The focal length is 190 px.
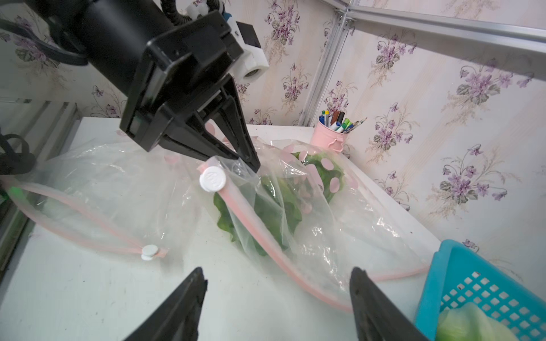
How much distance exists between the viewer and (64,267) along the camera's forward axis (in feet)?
0.722

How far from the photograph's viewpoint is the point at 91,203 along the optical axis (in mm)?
251

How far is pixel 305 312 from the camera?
254 millimetres

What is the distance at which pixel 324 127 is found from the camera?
50.1 cm

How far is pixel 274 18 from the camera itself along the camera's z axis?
572mm

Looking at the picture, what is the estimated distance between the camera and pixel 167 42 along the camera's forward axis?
107 mm

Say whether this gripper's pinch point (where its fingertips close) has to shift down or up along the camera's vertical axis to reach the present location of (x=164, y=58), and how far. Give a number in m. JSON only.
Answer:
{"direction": "up", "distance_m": 0.108}

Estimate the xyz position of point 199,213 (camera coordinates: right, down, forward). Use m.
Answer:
(-0.128, 0.070, 0.324)

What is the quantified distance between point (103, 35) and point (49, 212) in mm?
269

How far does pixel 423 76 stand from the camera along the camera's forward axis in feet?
1.646

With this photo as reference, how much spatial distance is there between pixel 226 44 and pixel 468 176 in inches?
23.10

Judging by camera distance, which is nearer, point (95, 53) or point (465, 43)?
point (95, 53)

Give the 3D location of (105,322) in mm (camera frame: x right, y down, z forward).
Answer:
(-173, 146, 195)

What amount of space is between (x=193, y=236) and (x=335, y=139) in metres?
0.387

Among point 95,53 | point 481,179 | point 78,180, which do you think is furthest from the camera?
point 481,179

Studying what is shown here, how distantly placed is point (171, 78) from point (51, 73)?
551mm

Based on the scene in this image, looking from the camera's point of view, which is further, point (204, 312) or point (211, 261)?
point (211, 261)

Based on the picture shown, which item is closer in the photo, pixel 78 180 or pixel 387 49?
pixel 78 180

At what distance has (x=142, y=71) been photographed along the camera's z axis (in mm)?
111

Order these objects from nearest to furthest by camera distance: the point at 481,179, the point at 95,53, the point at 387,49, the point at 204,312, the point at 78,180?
the point at 95,53 < the point at 204,312 < the point at 78,180 < the point at 481,179 < the point at 387,49

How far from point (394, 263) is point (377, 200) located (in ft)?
0.597

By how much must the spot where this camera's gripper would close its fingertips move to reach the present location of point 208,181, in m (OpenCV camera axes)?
(-0.048, -0.043, 0.040)

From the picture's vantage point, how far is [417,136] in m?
0.521

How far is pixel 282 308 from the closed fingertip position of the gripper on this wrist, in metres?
0.195

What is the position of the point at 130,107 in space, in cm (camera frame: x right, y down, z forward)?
(-10.0, -4.0, 13.1)

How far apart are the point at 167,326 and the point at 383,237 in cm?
43.8

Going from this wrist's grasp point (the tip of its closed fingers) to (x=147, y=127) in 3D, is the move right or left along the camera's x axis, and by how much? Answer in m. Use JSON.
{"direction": "left", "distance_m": 0.093}
